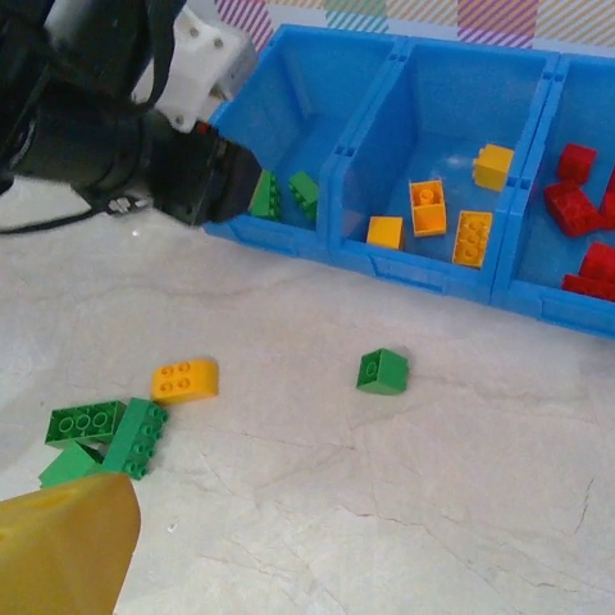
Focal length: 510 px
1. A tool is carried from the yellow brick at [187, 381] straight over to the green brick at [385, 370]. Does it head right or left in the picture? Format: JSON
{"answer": "right"}
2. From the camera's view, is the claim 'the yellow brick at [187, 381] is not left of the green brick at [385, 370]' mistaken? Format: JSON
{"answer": "yes"}
